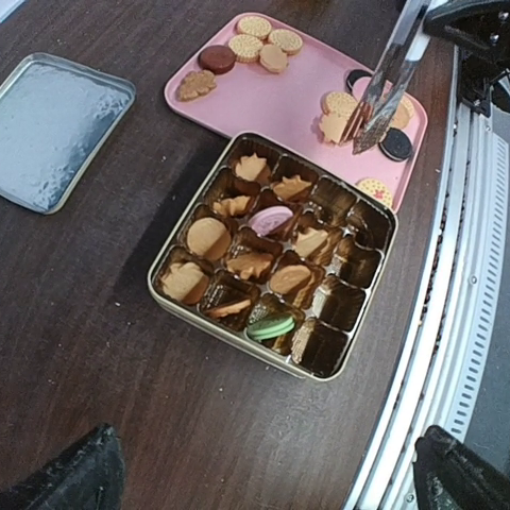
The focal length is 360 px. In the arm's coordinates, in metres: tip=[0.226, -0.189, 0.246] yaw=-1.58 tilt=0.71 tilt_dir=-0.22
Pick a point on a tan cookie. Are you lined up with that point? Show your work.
Tan cookie: at (198, 84)
Where the gripper would land, going straight down: (224, 387)
Gap right in the picture: about -0.046 m
Gap up in the picture: about 0.330 m
Picture right, in the arm's axes = (cos(yaw), sin(yaw)) = (cos(-1.58), sin(-1.58)) = (-0.009, -1.000)
Picture up, in the arm's axes = (-sin(yaw), cos(yaw)) = (1.000, -0.009)
Move = gap right * picture right + gap up * picture up = -0.046 * (-0.009, -1.000) + 0.330 * (1.000, -0.009) = (0.330, 0.043) m
New position = tip + move = (0.226, -0.189) + (0.330, 0.043) = (0.556, -0.146) m
Distance to move = sqrt(0.330^2 + 0.043^2) = 0.333 m
Lined up (within 0.02 m)? 0.333 >= 0.02, so no
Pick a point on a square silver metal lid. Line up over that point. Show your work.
Square silver metal lid: at (30, 143)
Where the gripper would land, going straight down: (224, 387)
Gap right in the picture: about -0.237 m
Gap up in the picture: about 0.247 m
Picture right, in the arm's axes = (cos(yaw), sin(yaw)) = (cos(-1.58), sin(-1.58)) = (-0.009, -1.000)
Picture up, in the arm's axes = (-sin(yaw), cos(yaw)) = (1.000, -0.009)
Move = gap right * picture right + gap up * picture up = -0.237 * (-0.009, -1.000) + 0.247 * (1.000, -0.009) = (0.249, 0.235) m
New position = tip + move = (0.226, -0.189) + (0.249, 0.235) = (0.475, 0.046) m
Distance to move = sqrt(0.249^2 + 0.235^2) = 0.342 m
Lined up before moving (within 0.02 m)? 0.342 >= 0.02, so no
